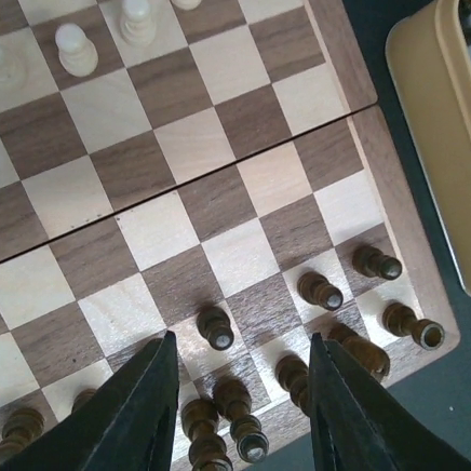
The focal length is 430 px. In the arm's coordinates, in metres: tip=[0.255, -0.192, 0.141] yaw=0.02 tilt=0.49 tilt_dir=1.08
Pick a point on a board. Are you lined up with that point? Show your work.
Board: at (76, 212)
Going straight down, the gripper lands at: (189, 280)
Error right in the image ~ -0.049 m
Error up in the image ~ 0.032 m
Image right, in the arm's axes = (cos(yaw), sin(yaw)) = (cos(0.02), sin(0.02)) = (1.000, 0.020)
Image up, in the arm's axes = (-sin(yaw), cos(yaw)) = (-0.020, 1.000)
Move = error right * image right + error up * image up = -0.049 * (1.000, 0.020) + 0.032 * (-0.020, 1.000) = (-0.050, 0.031) m
New position = tip + move = (0.255, -0.192) + (-0.050, 0.031) = (0.205, -0.161) m
Length of the move = sqrt((-0.050)**2 + 0.031**2) = 0.059 m
Lined up (within 0.02 m)? 0.059 >= 0.02, so no
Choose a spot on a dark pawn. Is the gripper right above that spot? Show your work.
Dark pawn: at (427, 333)
Going straight down, the gripper lands at: (189, 280)
Error right in the image ~ 0.109 m
Error up in the image ~ -0.025 m
Image right, in the arm's axes = (cos(yaw), sin(yaw)) = (cos(0.02), sin(0.02)) = (1.000, 0.020)
Image up, in the arm's axes = (-sin(yaw), cos(yaw)) = (-0.020, 1.000)
Move = error right * image right + error up * image up = 0.109 * (1.000, 0.020) + (-0.025) * (-0.020, 1.000) = (0.110, -0.023) m
New position = tip + move = (0.255, -0.192) + (0.110, -0.023) = (0.365, -0.215) m
Length of the move = sqrt(0.110**2 + (-0.023)**2) = 0.112 m
Lined up (within 0.02 m)? 0.112 >= 0.02, so no
